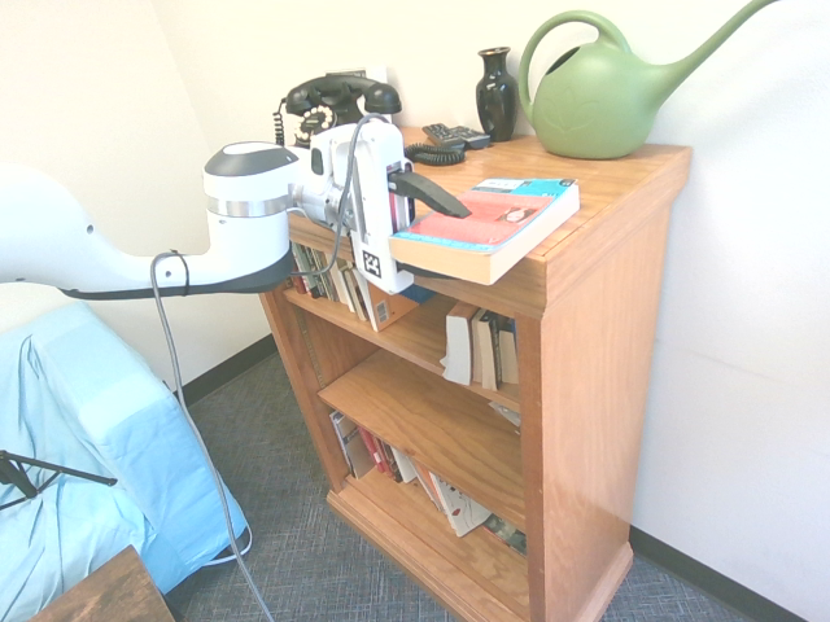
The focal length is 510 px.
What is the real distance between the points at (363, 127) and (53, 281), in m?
0.341
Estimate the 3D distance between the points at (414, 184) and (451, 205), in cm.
5.1
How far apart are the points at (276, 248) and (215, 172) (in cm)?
10.8
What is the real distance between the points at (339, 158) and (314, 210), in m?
0.078
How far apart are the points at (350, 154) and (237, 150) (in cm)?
13.9
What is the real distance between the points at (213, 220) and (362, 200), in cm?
18.1
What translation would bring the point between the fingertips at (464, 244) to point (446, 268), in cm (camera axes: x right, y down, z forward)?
-1.6, 2.2, 3.1
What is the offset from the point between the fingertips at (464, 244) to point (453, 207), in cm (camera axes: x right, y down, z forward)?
-1.4, -3.1, -2.9
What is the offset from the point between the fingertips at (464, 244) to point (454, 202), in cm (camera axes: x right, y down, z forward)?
-1.2, -3.7, -2.2
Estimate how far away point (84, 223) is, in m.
0.492
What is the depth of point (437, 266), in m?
0.551
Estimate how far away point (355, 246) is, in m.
0.632
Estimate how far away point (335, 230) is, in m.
0.612
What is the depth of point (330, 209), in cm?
59.5
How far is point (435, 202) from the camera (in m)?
0.499
